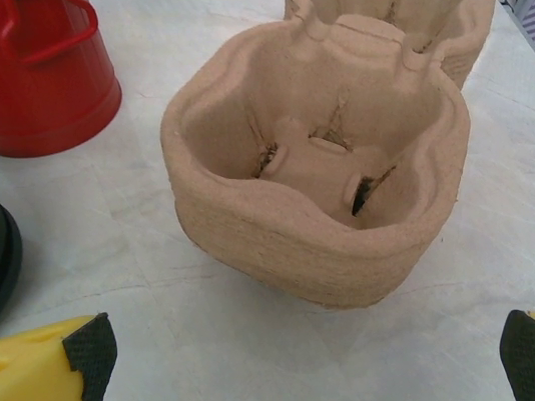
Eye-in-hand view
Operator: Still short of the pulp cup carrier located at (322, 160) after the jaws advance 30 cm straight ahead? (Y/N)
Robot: N
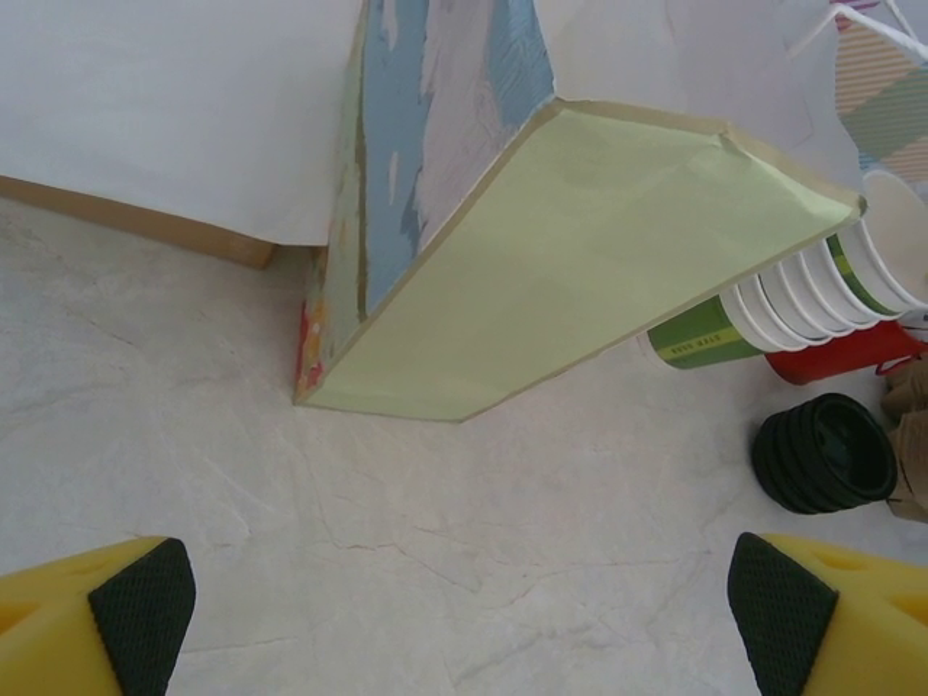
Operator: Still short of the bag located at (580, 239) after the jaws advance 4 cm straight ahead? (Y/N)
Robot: Y
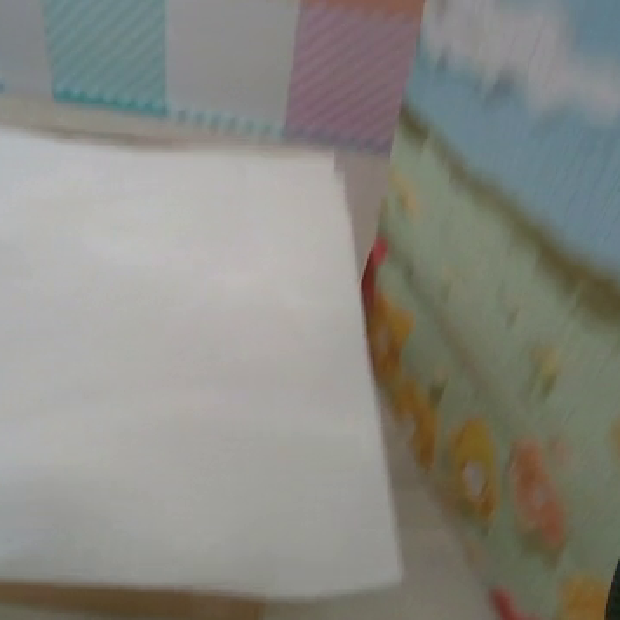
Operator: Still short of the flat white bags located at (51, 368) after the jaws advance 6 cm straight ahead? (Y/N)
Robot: Y
